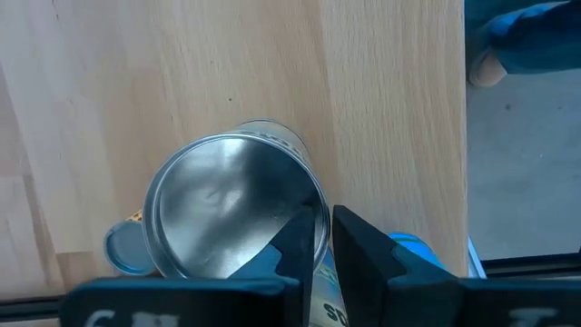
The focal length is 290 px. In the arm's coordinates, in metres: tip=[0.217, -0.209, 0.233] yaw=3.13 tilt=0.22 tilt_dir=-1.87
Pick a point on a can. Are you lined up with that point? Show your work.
Can: at (232, 184)
Going straight down, the gripper lands at: (299, 176)
Error right in the image ≈ -0.034 m
Error up in the image ≈ 0.010 m (measured parallel to the ground, though from here the point appears below the landing spot)
Image right, in the arm's axes = (cos(yaw), sin(yaw)) = (cos(3.13), sin(3.13)) = (-1.000, 0.012)
Image up, in the arm's axes = (-sin(yaw), cos(yaw)) = (-0.012, -1.000)
Move = error right · image right + error up · image up = -0.034 · (-1.000, 0.012) + 0.010 · (-0.012, -1.000) = (0.034, -0.010) m
New position = tip + move = (0.217, -0.209) + (0.034, -0.010) = (0.251, -0.219) m
Distance to move = √(0.034² + (-0.010)²) = 0.035 m
Lined up (within 0.02 m)? 0.035 ≥ 0.02, so no
